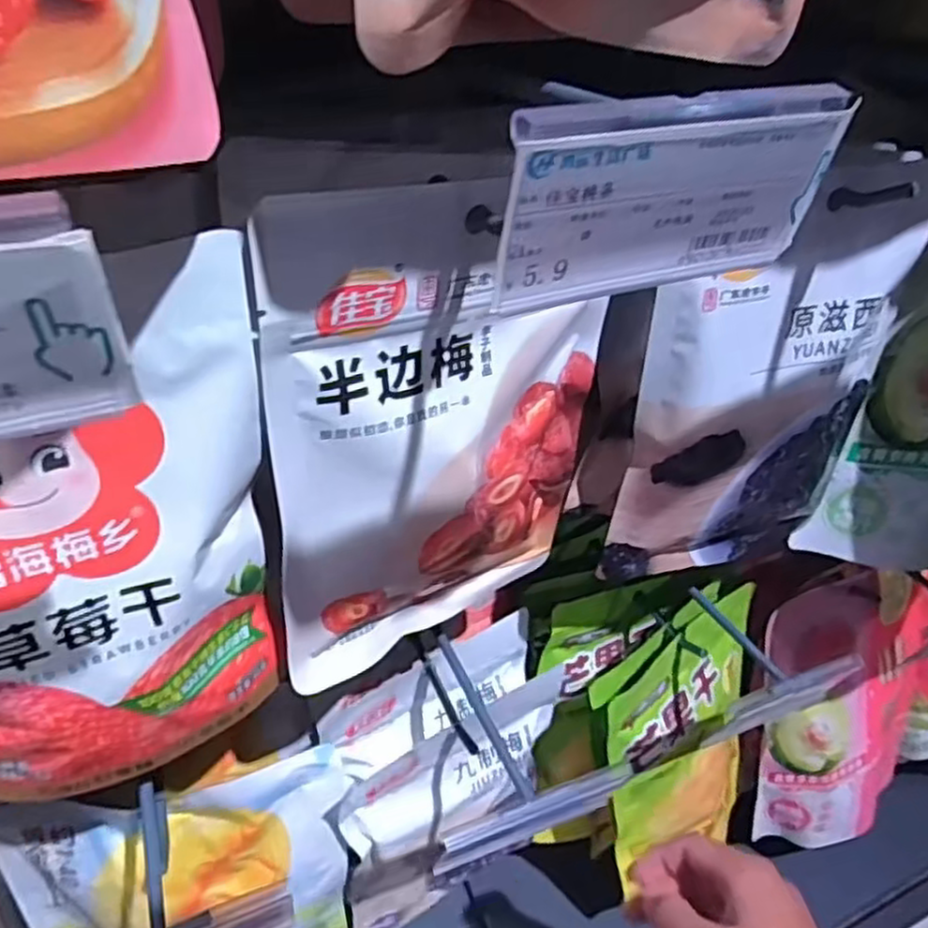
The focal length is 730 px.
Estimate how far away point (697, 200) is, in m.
0.159
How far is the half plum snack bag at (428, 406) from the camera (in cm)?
31.0
